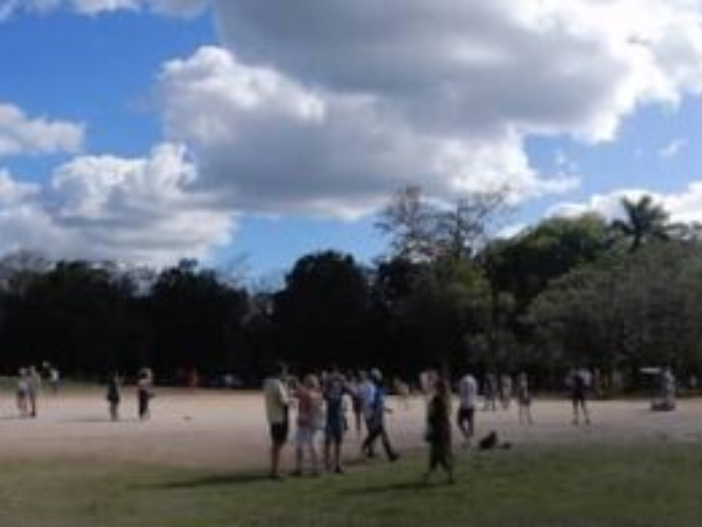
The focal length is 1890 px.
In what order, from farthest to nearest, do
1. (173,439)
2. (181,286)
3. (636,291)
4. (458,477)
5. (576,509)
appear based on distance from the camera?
(181,286) → (636,291) → (173,439) → (458,477) → (576,509)

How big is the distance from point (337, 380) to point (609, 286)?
25659mm

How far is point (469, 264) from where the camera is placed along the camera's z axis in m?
52.4

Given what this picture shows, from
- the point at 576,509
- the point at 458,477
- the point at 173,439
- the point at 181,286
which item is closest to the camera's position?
the point at 576,509

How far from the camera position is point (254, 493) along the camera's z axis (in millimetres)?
13859

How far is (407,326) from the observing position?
56614mm

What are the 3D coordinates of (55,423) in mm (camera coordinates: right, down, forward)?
(-3910, 2122, 24765)

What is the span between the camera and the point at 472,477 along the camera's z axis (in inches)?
578

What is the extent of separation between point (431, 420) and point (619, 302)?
1005 inches

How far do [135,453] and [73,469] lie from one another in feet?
6.42

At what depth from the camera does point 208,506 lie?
12888mm

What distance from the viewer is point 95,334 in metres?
65.8

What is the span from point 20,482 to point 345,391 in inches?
156

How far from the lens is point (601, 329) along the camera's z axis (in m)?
40.1

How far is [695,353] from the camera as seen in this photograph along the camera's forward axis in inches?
1476

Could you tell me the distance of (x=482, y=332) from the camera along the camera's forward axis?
1952 inches

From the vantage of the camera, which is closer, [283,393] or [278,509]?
[278,509]

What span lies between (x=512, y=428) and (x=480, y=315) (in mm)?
26753

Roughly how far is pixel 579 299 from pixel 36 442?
22.2m

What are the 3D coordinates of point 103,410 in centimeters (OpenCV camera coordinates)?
(-393, 233, 2984)

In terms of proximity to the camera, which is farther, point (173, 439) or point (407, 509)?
point (173, 439)

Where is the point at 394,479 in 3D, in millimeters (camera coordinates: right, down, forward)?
(316, 1661, 14662)
